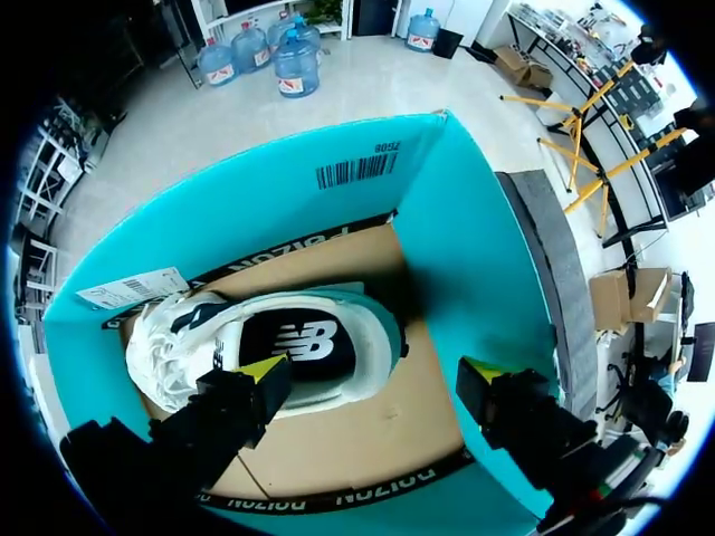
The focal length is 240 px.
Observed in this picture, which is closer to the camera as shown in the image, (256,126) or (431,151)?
(431,151)

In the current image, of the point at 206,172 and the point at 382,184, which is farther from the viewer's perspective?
the point at 382,184

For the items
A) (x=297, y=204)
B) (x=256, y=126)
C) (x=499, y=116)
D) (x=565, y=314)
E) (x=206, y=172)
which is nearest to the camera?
(x=206, y=172)

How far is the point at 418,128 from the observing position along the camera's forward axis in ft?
0.296

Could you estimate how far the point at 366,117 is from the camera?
3.778ft

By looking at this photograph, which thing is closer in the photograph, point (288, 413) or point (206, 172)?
point (206, 172)

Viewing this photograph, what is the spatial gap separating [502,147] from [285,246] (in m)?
1.618

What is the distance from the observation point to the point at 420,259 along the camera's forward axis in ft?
0.614

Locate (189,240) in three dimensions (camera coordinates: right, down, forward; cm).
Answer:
(-11.1, -2.1, 10.8)

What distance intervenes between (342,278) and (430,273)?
84mm

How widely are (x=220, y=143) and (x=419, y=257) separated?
4.943ft

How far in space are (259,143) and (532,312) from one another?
142.3 cm

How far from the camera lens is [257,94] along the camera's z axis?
1.117 metres

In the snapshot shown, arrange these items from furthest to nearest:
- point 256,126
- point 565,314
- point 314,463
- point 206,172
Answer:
point 256,126 > point 565,314 > point 314,463 > point 206,172

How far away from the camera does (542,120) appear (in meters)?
1.360

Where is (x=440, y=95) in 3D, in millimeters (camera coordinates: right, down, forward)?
(472, -1277, 1260)

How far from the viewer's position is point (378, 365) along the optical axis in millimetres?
102

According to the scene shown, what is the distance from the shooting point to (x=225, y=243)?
135mm

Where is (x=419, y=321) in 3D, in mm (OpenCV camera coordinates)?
(43, 44, 219)

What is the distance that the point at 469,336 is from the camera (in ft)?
0.462

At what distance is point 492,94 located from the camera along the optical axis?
1.352m

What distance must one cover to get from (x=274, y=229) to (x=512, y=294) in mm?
146

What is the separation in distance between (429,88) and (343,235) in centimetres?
172.2
